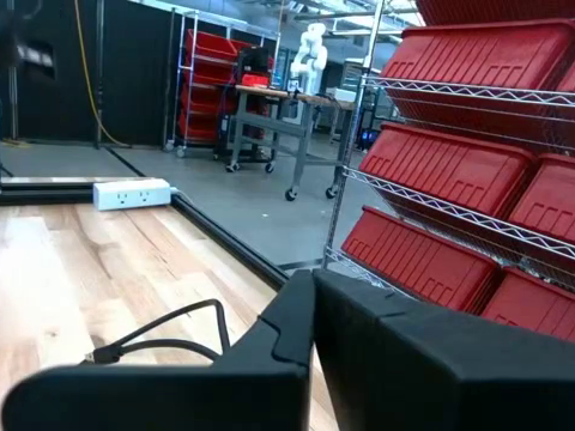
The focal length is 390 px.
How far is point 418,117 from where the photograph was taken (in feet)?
4.420

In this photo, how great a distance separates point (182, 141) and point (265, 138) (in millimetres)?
993

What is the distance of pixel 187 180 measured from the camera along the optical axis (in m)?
3.725

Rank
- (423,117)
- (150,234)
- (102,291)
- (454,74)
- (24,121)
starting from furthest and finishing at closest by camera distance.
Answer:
(24,121), (423,117), (454,74), (150,234), (102,291)

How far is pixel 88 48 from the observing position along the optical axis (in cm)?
388.9

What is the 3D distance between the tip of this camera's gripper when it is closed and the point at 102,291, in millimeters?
397

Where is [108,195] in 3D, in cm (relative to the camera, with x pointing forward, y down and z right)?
(67.4, -3.5, -31.7)

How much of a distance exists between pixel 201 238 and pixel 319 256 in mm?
1950

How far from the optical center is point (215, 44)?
445.7cm

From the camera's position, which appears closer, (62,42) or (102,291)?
(102,291)

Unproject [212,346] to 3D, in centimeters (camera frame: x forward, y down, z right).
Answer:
(37.8, 12.9, -7.4)

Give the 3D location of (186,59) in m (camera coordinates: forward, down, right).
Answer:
(4.425, -1.795, -1.166)

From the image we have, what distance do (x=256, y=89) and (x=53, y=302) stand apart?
3.735 m

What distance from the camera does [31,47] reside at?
0.505m

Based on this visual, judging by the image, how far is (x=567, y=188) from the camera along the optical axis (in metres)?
1.009

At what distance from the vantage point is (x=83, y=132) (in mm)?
4049

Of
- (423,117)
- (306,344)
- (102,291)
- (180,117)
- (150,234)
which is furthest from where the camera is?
(180,117)

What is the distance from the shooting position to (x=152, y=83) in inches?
171.38

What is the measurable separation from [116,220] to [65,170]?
3025mm

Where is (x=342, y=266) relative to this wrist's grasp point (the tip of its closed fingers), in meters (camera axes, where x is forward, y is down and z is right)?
(1.539, 0.195, 0.222)

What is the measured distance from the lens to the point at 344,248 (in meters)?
1.567

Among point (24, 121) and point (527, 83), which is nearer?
point (527, 83)

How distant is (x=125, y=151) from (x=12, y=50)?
420.6 cm

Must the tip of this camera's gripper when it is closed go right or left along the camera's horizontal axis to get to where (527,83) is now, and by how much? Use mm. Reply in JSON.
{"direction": "right", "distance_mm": 579}

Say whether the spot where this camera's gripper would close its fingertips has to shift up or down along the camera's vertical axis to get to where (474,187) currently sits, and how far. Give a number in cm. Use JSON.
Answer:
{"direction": "up", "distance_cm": 10.2}

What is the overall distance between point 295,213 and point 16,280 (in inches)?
115.39

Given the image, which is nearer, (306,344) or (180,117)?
(306,344)
